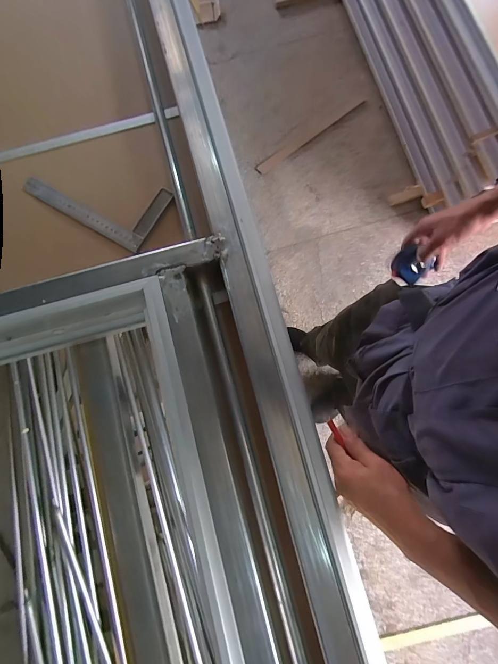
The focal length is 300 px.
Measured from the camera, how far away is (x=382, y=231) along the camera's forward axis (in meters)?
1.484

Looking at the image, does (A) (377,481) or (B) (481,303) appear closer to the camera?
(B) (481,303)

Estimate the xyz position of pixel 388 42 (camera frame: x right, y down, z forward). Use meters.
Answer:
(0.670, -1.392, 1.438)

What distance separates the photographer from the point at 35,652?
84.7 cm

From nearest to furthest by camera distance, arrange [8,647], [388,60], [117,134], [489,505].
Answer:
[489,505] < [117,134] < [8,647] < [388,60]

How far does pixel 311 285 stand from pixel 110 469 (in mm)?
1184

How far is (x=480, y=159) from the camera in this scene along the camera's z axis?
114.1 cm

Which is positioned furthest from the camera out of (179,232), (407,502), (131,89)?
(131,89)

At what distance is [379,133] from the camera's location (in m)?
1.584

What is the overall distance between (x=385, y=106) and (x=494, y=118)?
766 millimetres

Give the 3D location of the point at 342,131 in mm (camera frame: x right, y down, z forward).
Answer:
(503, -1076, 1601)

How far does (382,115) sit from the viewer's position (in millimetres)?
1630

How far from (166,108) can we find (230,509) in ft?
2.196

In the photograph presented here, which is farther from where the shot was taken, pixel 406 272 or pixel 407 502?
pixel 406 272

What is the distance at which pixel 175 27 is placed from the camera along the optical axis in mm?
500

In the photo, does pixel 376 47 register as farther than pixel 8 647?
Yes

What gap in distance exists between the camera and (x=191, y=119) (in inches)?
18.55

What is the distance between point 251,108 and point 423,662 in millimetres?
2596

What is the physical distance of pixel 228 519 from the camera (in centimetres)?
38.0

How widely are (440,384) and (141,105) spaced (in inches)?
30.82

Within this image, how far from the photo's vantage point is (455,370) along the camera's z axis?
0.275 meters

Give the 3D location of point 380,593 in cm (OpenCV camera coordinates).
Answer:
(52.1, 103.4, 118.2)

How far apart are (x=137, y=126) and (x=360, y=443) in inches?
25.73
